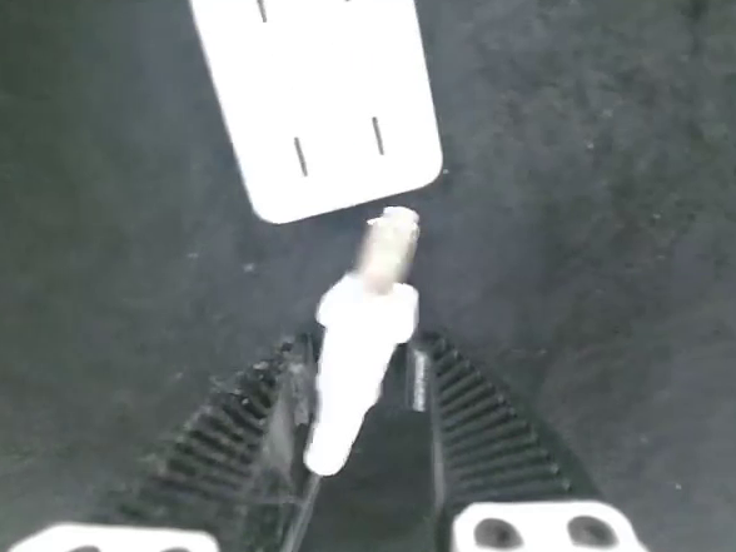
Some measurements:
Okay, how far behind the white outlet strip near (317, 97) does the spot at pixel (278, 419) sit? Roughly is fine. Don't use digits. two centimetres
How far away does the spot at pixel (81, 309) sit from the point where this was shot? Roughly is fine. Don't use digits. ten centimetres
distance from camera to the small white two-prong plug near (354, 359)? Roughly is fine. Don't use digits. eleven centimetres
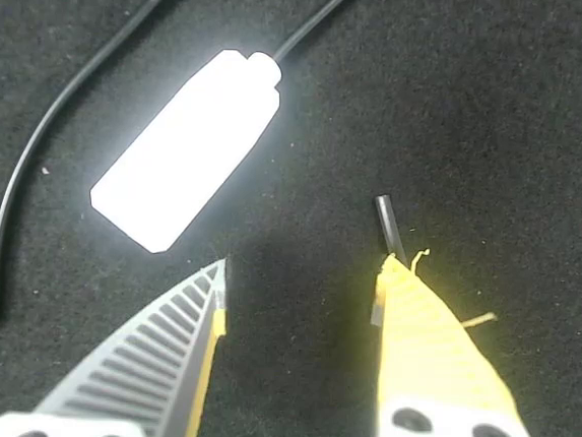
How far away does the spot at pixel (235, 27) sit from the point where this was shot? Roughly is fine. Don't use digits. thirteen centimetres
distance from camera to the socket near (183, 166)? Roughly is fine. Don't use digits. ten centimetres
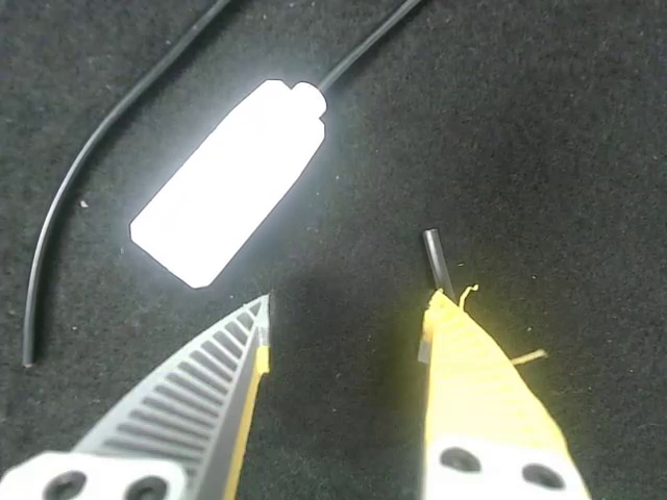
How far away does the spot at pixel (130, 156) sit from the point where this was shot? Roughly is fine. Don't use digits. thirteen centimetres
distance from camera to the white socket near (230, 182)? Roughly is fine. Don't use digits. ten centimetres
